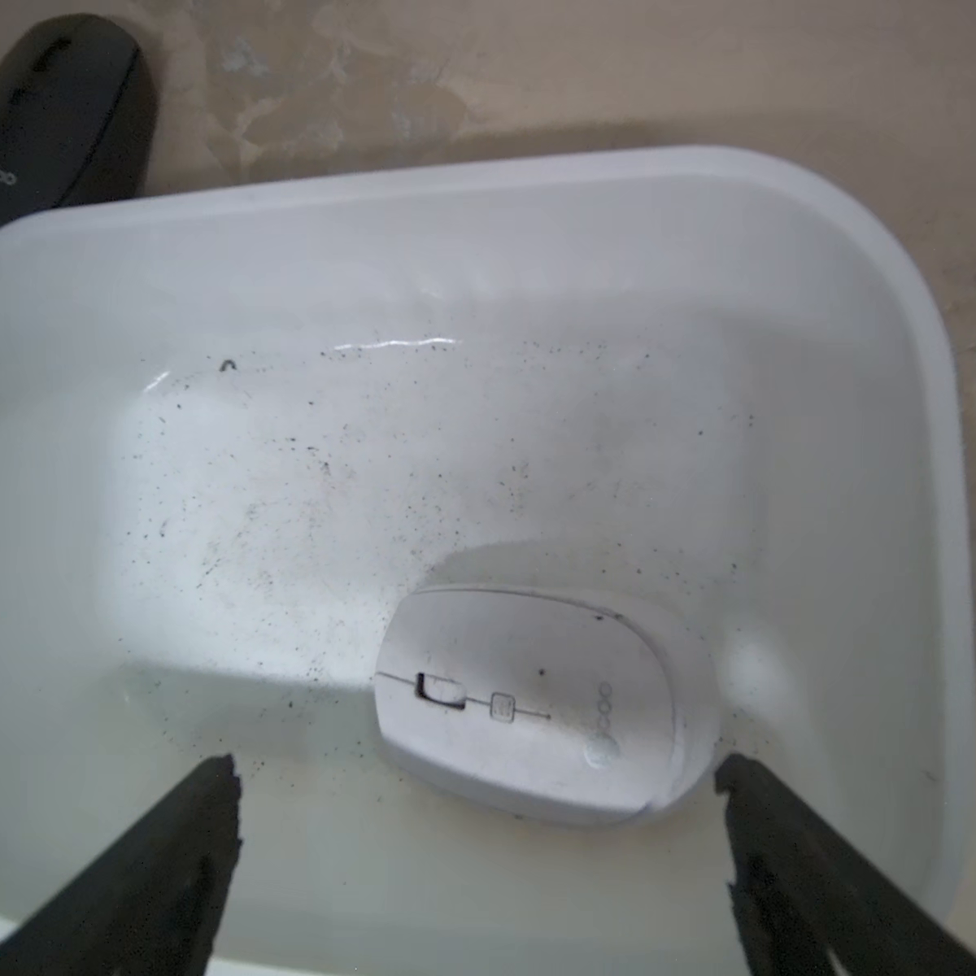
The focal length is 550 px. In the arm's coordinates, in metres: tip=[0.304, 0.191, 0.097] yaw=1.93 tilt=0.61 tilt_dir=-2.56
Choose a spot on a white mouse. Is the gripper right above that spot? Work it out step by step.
White mouse: at (546, 699)
Spot straight below the gripper: (513, 711)
Gap right in the image ~ 0.009 m
Gap up in the image ~ 0.003 m
Image right, in the arm's axes = (cos(yaw), sin(yaw)) = (cos(1.93), sin(1.93)) = (-0.352, 0.936)
Image up, in the arm's axes = (-sin(yaw), cos(yaw)) = (-0.936, -0.352)
Move = gap right * image right + gap up * image up = 0.009 * (-0.352, 0.936) + 0.003 * (-0.936, -0.352) = (-0.006, 0.007) m
Target = tip + move = (0.304, 0.191) + (-0.006, 0.007) = (0.298, 0.198) m
Length of the move = sqrt((-0.006)**2 + 0.007**2) = 0.009 m
Lined up (within 0.02 m)? 0.009 < 0.02, so yes
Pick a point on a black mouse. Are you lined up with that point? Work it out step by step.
Black mouse: at (58, 130)
Spot straight below the gripper: (513, 711)
Gap right in the image ~ -0.162 m
Gap up in the image ~ 0.178 m
Image right, in the arm's axes = (cos(yaw), sin(yaw)) = (cos(1.93), sin(1.93)) = (-0.352, 0.936)
Image up, in the arm's axes = (-sin(yaw), cos(yaw)) = (-0.936, -0.352)
Move = gap right * image right + gap up * image up = -0.162 * (-0.352, 0.936) + 0.178 * (-0.936, -0.352) = (-0.110, -0.214) m
Target = tip + move = (0.304, 0.191) + (-0.110, -0.214) = (0.194, -0.023) m
Length of the move = sqrt((-0.110)**2 + (-0.214)**2) = 0.241 m
Lined up (within 0.02 m)? 0.241 >= 0.02, so no
